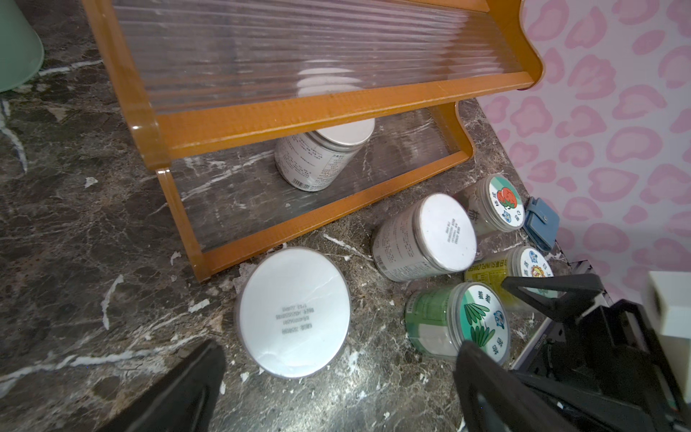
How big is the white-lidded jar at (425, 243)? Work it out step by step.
Physical span ≈ 12.5 cm
Opposite edges: (377, 267), (470, 221)
Span in the image = sqrt((470 - 377)^2 + (267 - 221)^2) = 104 px
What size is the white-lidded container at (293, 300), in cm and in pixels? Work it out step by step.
Physical span ≈ 8.3 cm
Opposite edges: (253, 271), (336, 354)
Span in the image = sqrt((336 - 253)^2 + (354 - 271)^2) = 117 px
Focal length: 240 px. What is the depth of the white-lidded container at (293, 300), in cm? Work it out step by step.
Depth = focal length * physical span / span in the image = 240 * 8.3 / 117 = 17.0 cm
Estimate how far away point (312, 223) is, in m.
0.292
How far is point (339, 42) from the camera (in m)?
0.201
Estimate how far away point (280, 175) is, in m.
0.312
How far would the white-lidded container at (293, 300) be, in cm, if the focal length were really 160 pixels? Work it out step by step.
Depth = focal length * physical span / span in the image = 160 * 8.3 / 117 = 11.4 cm
